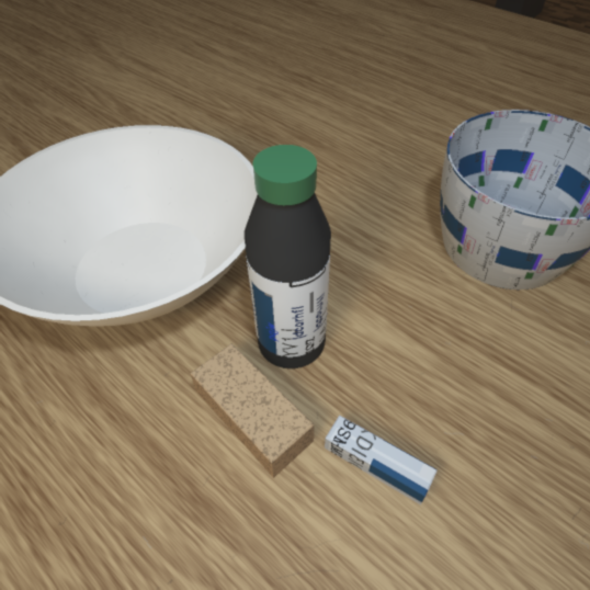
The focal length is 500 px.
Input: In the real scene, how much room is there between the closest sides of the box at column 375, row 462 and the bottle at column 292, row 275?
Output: 4.6 centimeters
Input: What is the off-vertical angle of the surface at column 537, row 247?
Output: 6°
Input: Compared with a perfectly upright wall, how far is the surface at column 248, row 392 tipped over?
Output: 90°
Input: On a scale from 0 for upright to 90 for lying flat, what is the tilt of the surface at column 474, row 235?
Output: 8°
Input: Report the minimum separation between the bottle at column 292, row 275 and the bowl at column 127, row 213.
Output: 1.4 centimeters
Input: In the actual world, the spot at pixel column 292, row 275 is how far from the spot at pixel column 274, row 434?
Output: 8.9 centimeters
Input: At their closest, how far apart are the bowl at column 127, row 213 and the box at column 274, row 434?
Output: 3.7 centimeters
